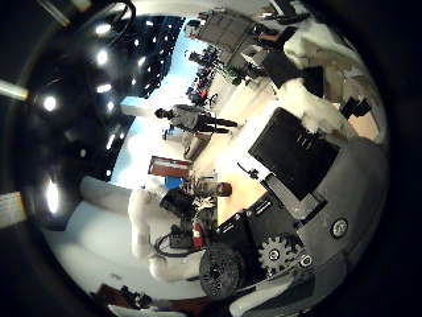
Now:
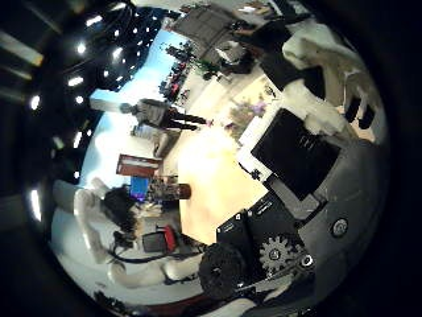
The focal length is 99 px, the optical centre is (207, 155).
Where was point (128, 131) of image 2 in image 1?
[160, 135]
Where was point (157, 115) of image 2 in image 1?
[191, 119]
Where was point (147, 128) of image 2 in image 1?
[177, 132]
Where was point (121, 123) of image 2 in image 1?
[153, 127]
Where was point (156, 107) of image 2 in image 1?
[189, 112]
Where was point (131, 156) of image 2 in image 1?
[162, 158]
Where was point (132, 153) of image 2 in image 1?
[163, 155]
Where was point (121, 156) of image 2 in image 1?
[153, 158]
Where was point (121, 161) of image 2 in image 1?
[153, 162]
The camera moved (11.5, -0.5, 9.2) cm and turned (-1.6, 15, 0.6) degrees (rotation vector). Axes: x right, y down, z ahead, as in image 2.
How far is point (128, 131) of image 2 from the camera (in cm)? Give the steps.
Match in image 1: (160, 135)
Lens distortion: too large to triangulate
Estimated depth ≈ 348.1 cm
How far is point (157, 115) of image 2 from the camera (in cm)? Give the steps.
Match in image 1: (191, 119)
Lens distortion: too large to triangulate
Estimated depth ≈ 157.8 cm
